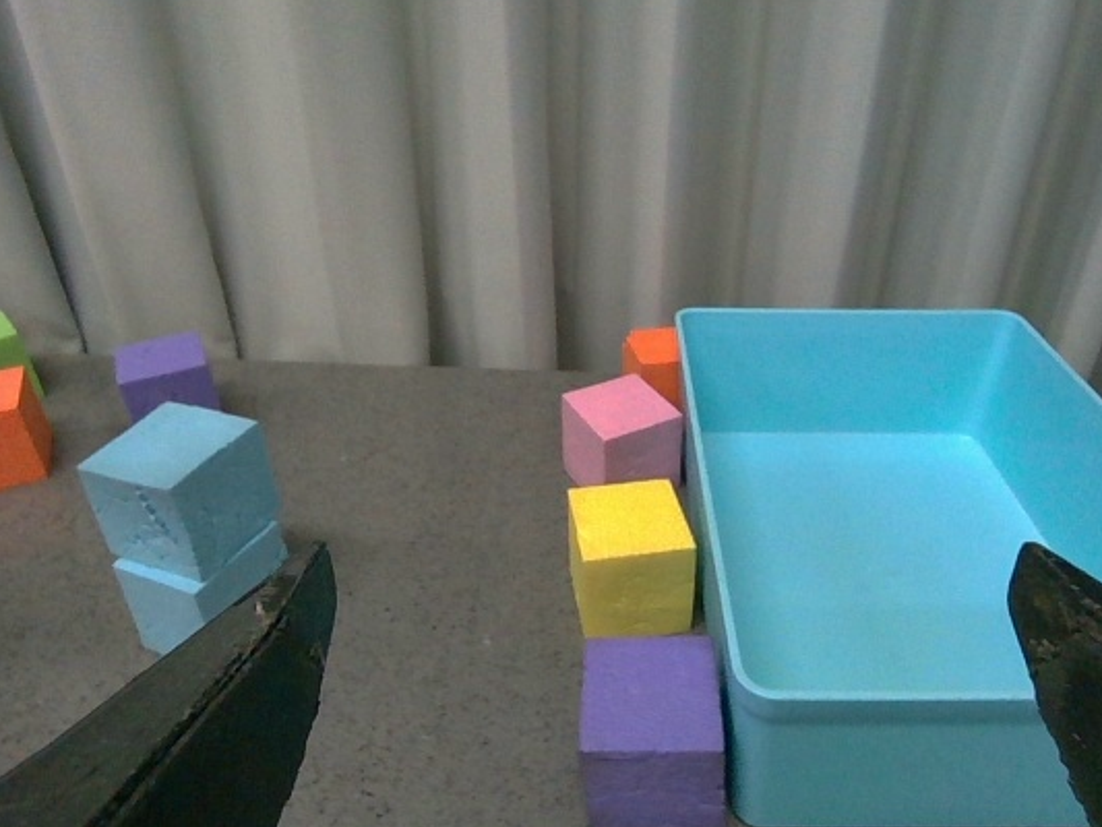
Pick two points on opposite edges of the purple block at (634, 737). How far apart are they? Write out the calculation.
True size ≈ 5.8 cm
Edges: (579, 739), (721, 735)
Size in pixels = sqrt((721 - 579)^2 + (739 - 735)^2) = 142 px
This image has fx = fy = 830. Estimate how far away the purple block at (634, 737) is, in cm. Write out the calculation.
Depth = focal length * true size / size in pixels = 830 * 5.8 / 142 = 33.9 cm
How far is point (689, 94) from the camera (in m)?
0.616
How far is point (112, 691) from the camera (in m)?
0.428
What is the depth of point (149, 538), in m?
0.406
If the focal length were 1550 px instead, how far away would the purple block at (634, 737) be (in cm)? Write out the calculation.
Depth = focal length * true size / size in pixels = 1550 * 5.8 / 142 = 63.3 cm
